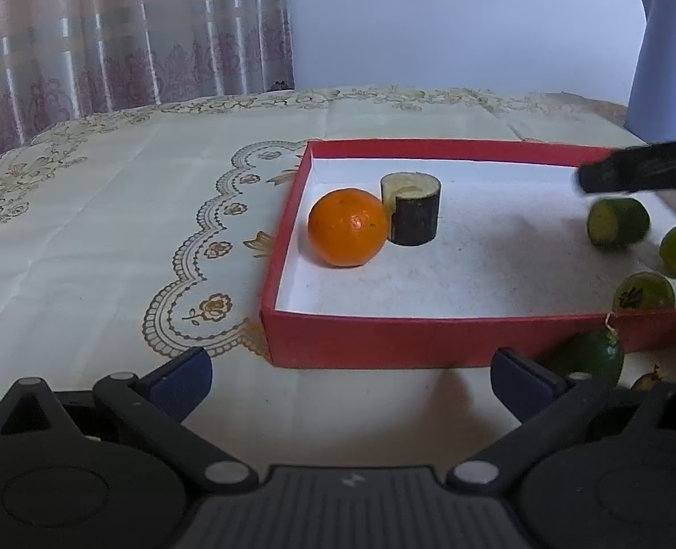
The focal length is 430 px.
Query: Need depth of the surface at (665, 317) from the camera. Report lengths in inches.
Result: About 6.0 in.
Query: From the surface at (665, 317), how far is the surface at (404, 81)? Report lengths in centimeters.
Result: About 113.1 cm.
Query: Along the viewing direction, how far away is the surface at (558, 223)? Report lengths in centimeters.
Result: About 26.8 cm.
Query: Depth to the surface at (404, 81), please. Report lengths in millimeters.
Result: About 1125 mm.
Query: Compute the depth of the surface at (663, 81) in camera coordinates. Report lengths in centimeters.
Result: About 38.0 cm.
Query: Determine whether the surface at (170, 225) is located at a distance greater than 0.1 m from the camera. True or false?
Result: True.
